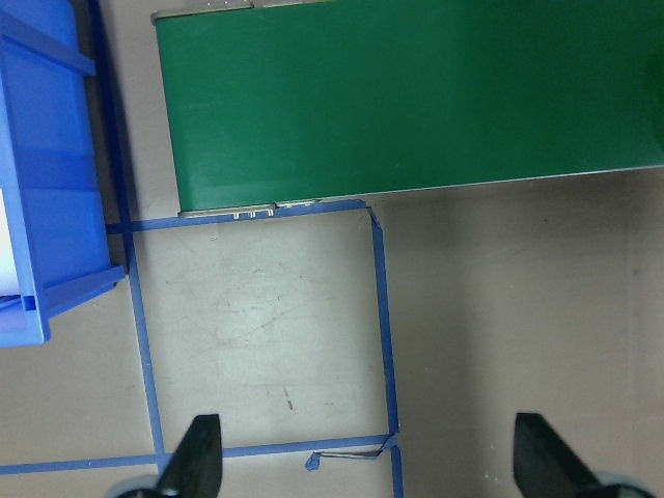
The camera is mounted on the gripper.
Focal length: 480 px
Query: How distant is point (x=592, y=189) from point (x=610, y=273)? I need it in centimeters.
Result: Straight line: 8.3cm.
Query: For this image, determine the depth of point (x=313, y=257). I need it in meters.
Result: Close to 0.464m.
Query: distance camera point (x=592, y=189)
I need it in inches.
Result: Its depth is about 17.8in.
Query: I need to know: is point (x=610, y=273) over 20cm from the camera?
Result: yes
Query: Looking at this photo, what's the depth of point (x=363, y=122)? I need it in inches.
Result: I'd estimate 15.1in.
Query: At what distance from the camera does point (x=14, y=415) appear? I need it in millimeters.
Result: About 486mm.
